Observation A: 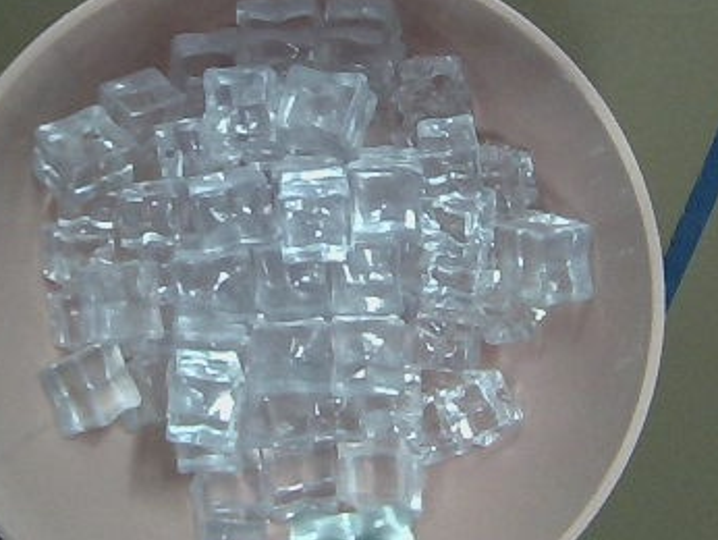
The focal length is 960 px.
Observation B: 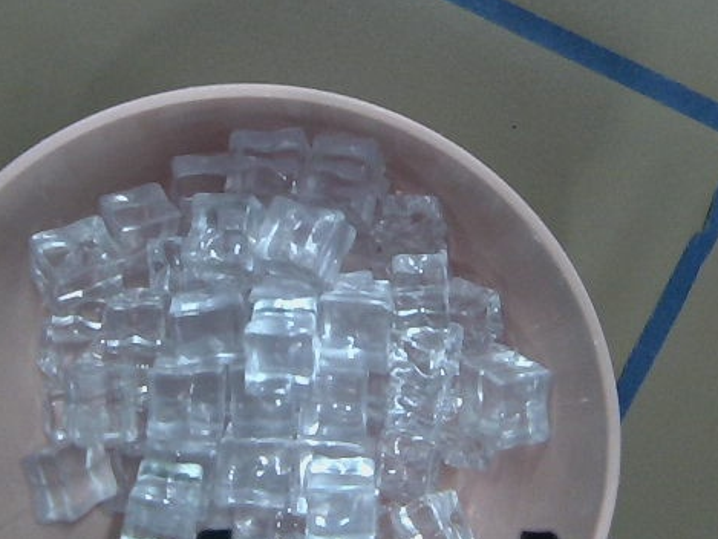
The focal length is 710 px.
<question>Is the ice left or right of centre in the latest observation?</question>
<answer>left</answer>
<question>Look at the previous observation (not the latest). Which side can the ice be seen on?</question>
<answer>left</answer>
